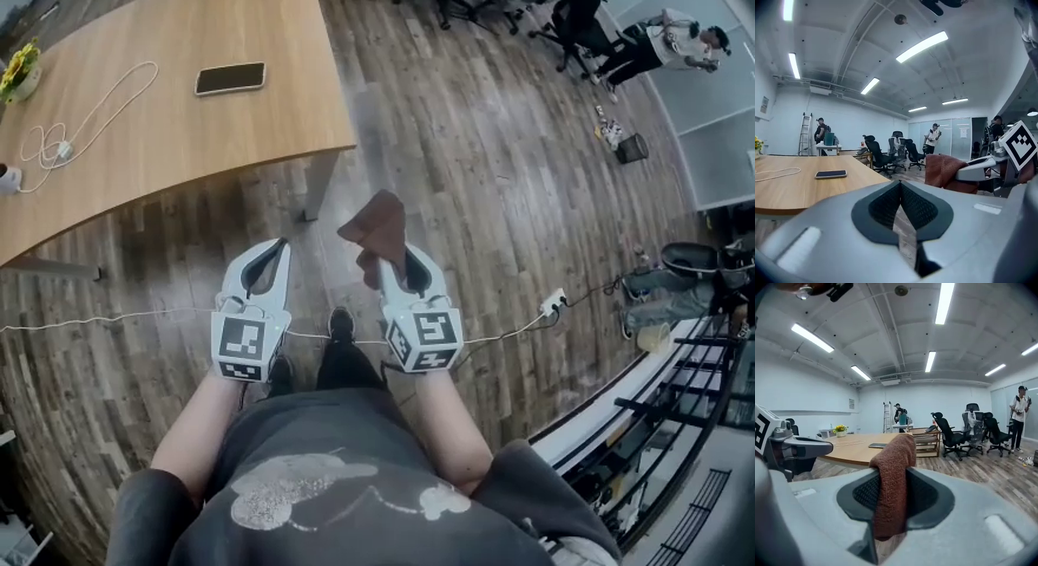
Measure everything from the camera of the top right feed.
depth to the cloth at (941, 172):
17.5 cm
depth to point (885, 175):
210.7 cm
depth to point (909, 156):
276.2 cm
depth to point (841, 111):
351.2 cm
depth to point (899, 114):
554.6 cm
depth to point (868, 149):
196.5 cm
